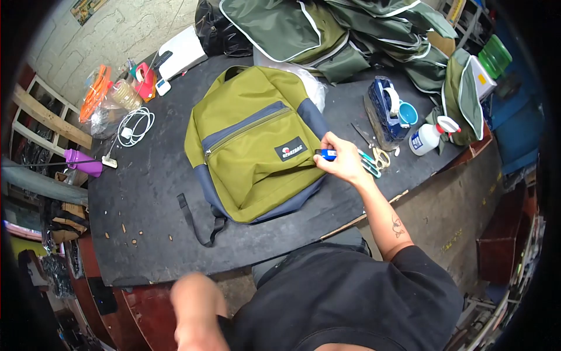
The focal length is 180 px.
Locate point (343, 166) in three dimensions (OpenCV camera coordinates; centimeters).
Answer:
(13.0, -1.7, 33.4)

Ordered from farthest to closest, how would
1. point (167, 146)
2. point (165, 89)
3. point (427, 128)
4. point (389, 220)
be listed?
point (165, 89) > point (167, 146) > point (427, 128) > point (389, 220)

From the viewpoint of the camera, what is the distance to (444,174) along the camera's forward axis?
122.3 cm

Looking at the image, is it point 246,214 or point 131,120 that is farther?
point 131,120

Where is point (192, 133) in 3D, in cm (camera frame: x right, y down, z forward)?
(-24.2, -11.9, 46.8)

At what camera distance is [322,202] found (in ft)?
1.511

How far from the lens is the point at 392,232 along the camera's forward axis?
0.308m

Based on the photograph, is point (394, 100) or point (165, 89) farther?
point (165, 89)

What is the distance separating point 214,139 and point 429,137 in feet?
1.950

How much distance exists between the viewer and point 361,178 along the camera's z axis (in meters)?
0.334

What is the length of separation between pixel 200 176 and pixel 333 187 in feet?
1.153

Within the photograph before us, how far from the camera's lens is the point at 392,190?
0.445 metres

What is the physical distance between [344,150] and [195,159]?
0.373 m

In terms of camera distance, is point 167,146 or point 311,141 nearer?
point 311,141

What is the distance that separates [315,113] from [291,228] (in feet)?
0.990

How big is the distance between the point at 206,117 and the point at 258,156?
8.07 inches

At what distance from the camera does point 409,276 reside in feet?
0.516

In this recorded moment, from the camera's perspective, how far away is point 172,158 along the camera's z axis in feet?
1.730

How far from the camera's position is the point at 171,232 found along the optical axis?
0.464 m

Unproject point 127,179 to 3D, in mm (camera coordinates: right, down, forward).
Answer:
(-579, 17, 521)

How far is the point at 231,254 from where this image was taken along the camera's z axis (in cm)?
43.8

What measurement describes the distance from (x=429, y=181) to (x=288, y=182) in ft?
5.225

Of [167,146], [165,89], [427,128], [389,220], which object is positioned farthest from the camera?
[165,89]
